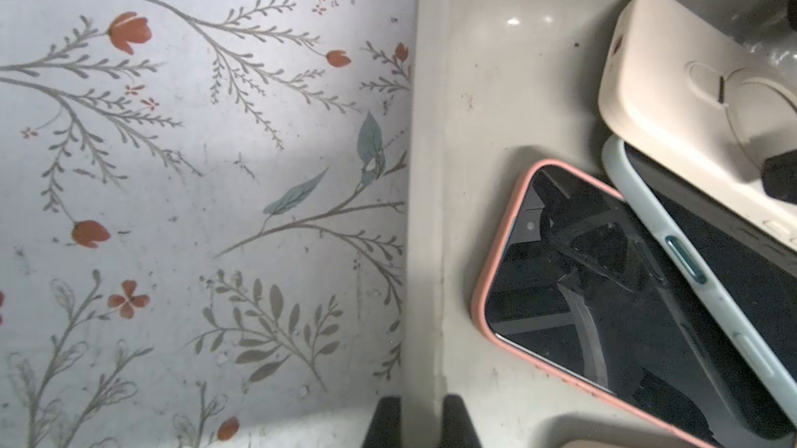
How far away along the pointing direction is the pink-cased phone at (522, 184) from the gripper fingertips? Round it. About 3 inches
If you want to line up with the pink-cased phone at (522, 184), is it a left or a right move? Right
